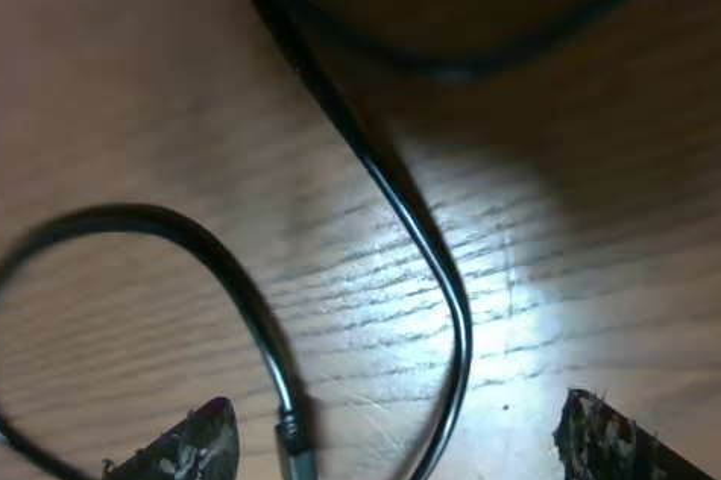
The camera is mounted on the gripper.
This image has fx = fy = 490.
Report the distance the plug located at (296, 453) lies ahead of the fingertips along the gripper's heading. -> 3.7 centimetres
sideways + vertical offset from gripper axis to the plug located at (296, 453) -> 2.7 centimetres left; 3.7 centimetres down
